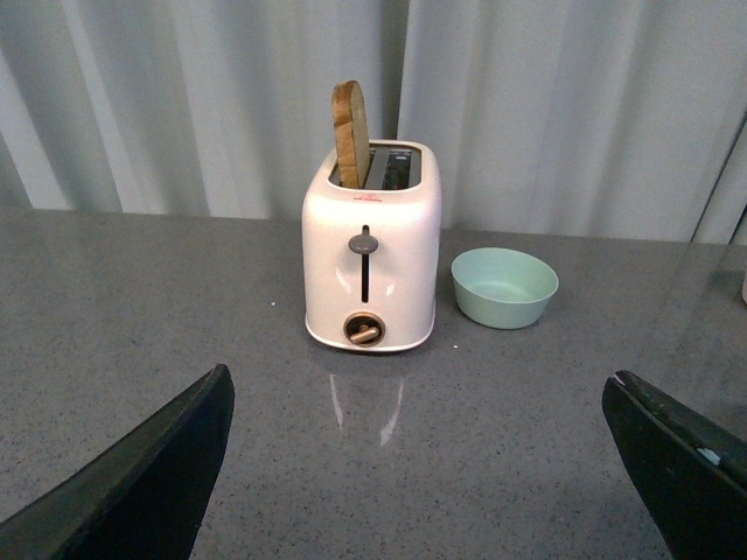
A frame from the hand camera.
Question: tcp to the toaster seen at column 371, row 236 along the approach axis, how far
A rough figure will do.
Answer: ~28cm

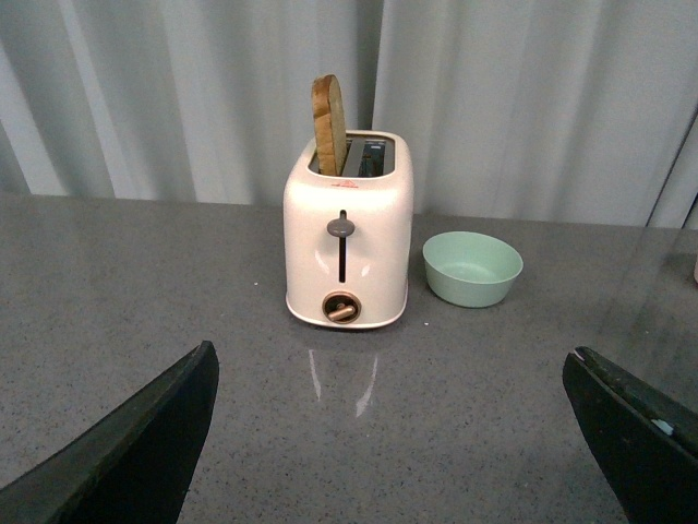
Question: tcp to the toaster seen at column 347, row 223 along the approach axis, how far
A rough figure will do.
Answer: ~27cm

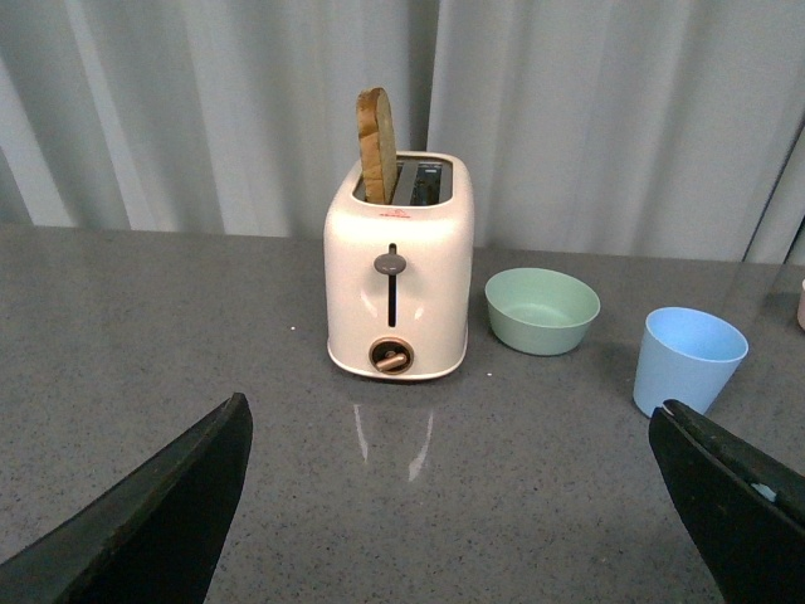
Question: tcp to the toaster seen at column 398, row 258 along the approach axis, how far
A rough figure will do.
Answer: ~27cm

